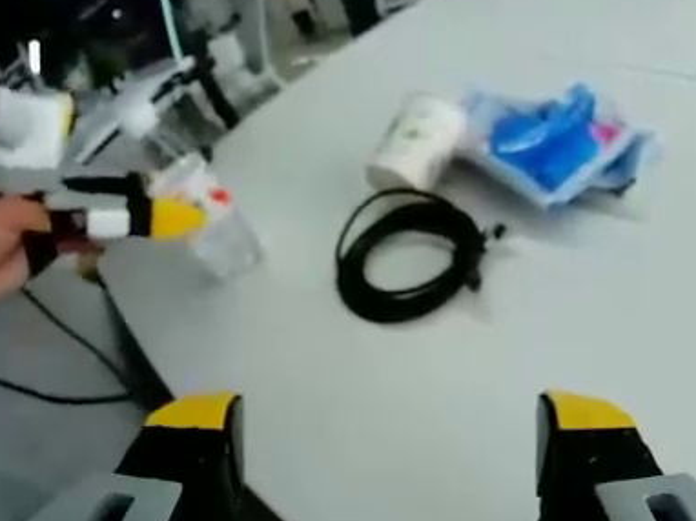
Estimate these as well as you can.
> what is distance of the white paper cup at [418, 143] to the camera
Around 0.286 m.
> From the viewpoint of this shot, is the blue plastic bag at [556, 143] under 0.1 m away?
No.
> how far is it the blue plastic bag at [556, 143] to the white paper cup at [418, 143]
Around 0.111 m.
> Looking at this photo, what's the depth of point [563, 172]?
Around 0.248 m.
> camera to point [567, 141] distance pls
Around 0.261 m.
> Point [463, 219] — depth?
Around 0.266 m.
